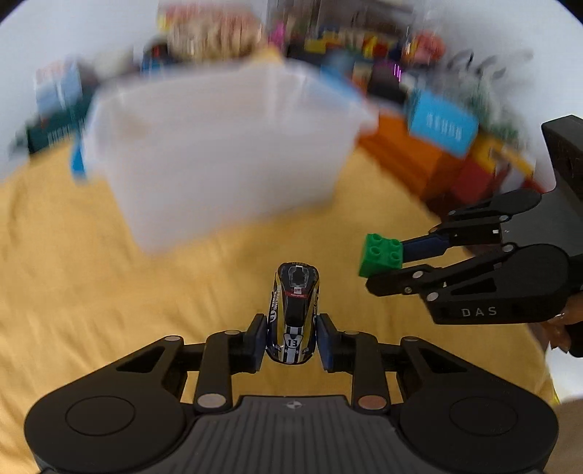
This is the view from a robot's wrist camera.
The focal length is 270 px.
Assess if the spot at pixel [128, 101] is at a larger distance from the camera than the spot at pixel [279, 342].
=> yes
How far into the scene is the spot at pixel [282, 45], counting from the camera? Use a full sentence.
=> The image puts the spot at pixel [282, 45] at a depth of 461 mm.
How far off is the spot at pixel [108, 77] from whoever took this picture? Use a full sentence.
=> From where the picture was taken, the spot at pixel [108, 77] is about 372 mm away.
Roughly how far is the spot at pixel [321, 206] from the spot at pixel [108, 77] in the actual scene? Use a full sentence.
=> The estimated distance from the spot at pixel [108, 77] to the spot at pixel [321, 206] is 508 mm.
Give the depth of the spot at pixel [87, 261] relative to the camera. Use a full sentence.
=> The distance from the camera to the spot at pixel [87, 261] is 214 mm.
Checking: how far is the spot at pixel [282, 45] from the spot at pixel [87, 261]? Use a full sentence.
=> The Euclidean distance from the spot at pixel [282, 45] to the spot at pixel [87, 261] measures 544 mm.
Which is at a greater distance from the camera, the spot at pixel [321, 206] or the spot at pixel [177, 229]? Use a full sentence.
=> Measured from the camera, the farther of the spot at pixel [321, 206] and the spot at pixel [177, 229] is the spot at pixel [321, 206].
